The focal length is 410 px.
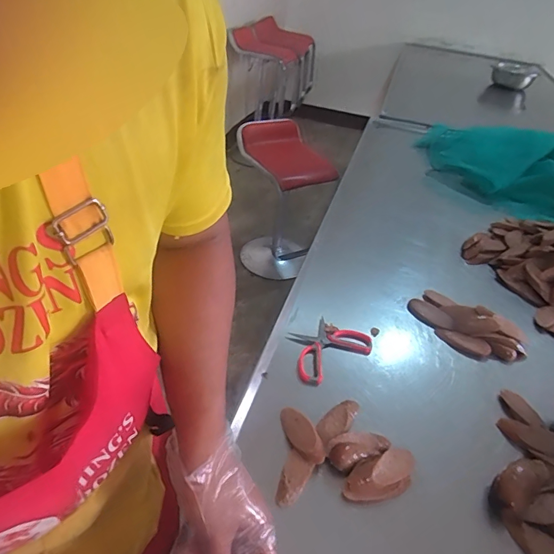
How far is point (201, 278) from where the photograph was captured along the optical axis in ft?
1.576

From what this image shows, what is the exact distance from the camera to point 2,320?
0.242 metres

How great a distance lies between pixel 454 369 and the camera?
0.731 m

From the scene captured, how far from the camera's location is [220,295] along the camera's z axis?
0.492m

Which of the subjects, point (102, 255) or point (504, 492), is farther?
point (504, 492)

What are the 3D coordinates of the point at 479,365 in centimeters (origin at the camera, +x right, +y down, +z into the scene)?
(35.7, 15.7, 71.9)

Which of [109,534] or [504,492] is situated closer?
[109,534]

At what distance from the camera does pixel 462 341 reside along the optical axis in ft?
2.487

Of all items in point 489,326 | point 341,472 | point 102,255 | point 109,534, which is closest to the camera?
point 102,255

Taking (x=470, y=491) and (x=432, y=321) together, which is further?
(x=432, y=321)

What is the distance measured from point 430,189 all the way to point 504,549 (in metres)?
1.049

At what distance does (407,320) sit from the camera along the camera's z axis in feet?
2.780

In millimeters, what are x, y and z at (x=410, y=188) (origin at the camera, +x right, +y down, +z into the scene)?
(462, -307, 1408)

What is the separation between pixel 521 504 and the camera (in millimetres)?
538

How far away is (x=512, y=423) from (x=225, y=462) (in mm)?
470

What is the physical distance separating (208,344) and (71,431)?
176mm

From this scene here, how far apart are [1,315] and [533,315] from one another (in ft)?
3.081

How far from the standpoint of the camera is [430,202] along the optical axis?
1.302m

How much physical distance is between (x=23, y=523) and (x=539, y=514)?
58.7 cm

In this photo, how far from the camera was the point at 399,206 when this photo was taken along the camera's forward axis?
1.414 meters

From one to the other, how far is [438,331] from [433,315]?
1.55 inches

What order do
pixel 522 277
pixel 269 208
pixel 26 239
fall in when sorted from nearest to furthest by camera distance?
1. pixel 26 239
2. pixel 522 277
3. pixel 269 208

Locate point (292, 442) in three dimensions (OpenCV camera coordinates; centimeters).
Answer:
(2.1, 22.7, 56.0)
